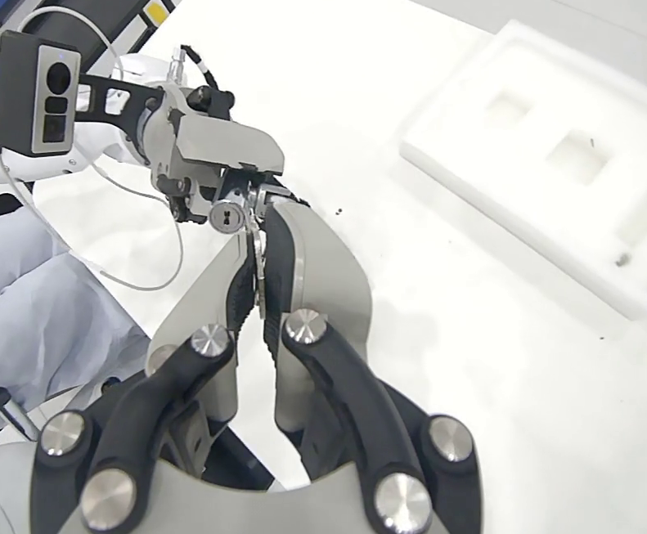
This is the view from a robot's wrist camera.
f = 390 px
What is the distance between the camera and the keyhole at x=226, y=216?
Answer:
7.3 inches
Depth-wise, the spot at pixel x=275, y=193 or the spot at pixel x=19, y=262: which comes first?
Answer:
the spot at pixel x=275, y=193
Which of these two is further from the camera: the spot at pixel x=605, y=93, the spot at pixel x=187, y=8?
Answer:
the spot at pixel x=187, y=8
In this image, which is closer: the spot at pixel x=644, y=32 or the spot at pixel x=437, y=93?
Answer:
the spot at pixel x=437, y=93
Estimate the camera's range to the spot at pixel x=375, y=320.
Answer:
18.8 inches
